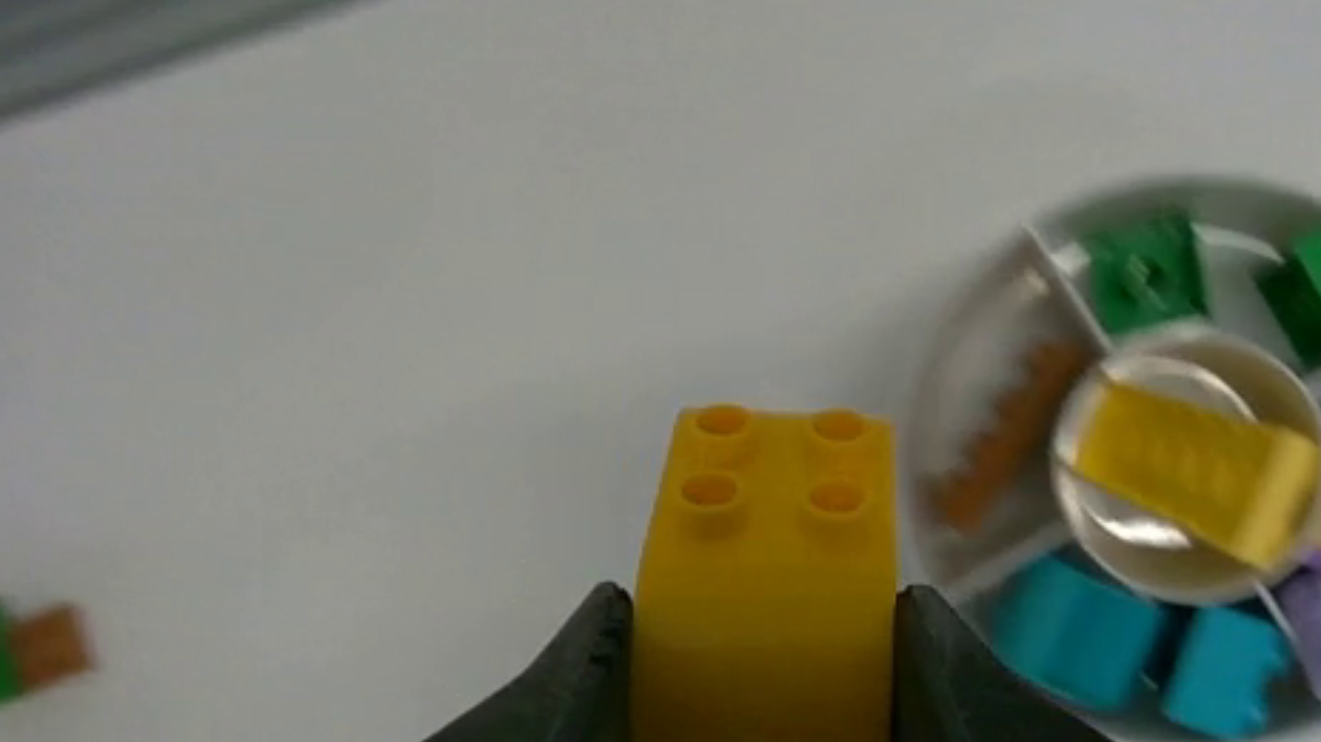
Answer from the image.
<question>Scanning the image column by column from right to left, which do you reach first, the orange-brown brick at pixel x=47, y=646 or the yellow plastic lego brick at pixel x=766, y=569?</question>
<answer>the yellow plastic lego brick</answer>
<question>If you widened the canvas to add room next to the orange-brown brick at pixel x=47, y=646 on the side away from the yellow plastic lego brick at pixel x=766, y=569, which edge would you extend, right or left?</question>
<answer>left</answer>
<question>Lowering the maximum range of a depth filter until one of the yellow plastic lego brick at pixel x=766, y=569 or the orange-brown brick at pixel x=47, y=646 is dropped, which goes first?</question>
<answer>the orange-brown brick</answer>
